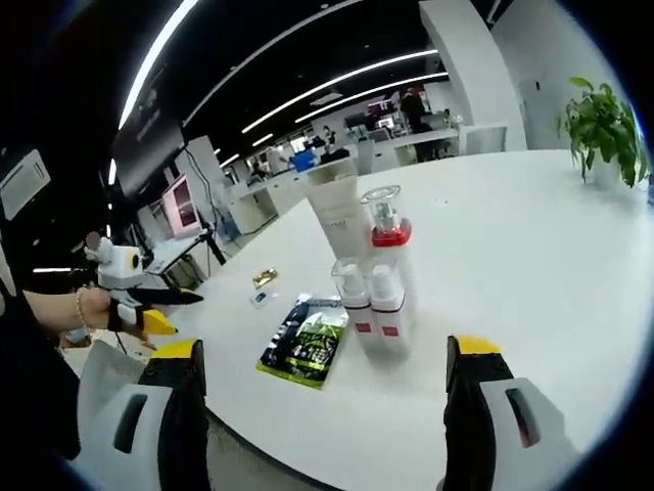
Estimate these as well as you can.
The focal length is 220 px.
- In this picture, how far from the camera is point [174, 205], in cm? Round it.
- 78cm
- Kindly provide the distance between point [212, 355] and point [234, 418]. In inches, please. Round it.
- 6in
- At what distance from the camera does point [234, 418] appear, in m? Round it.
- 0.19m
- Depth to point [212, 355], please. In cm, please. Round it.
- 32cm
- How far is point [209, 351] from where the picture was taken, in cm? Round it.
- 33cm
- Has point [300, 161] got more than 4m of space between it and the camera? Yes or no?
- no
